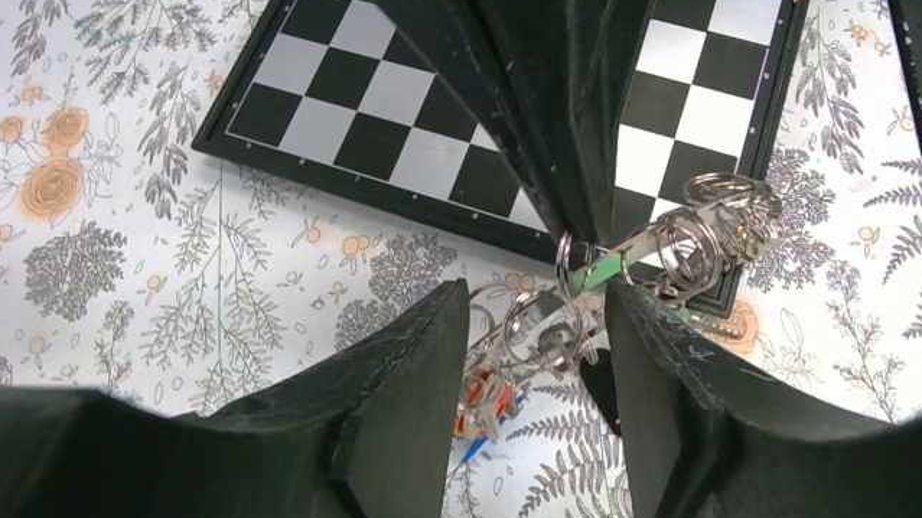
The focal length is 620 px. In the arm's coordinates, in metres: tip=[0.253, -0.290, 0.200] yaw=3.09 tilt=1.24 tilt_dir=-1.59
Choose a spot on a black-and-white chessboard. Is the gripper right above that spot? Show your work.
Black-and-white chessboard: pixel (338, 116)
Going straight down, the gripper lands at: (571, 382)
Gap right in the image ≈ -0.132 m
Gap up in the image ≈ 0.147 m
Image right, in the arm's axes = (cos(yaw), sin(yaw)) = (cos(3.09), sin(3.09)) = (-0.999, 0.052)
Image up, in the arm's axes = (-sin(yaw), cos(yaw)) = (-0.052, -0.999)
Move = gap right × image right + gap up × image up = -0.132 × (-0.999, 0.052) + 0.147 × (-0.052, -0.999) = (0.124, -0.154) m
Goal = tip + move = (0.253, -0.290) + (0.124, -0.154) = (0.377, -0.444) m
Length of the move = √(0.124² + (-0.154)²) = 0.198 m
Lined up (within 0.02 m)? 0.198 ≥ 0.02, so no
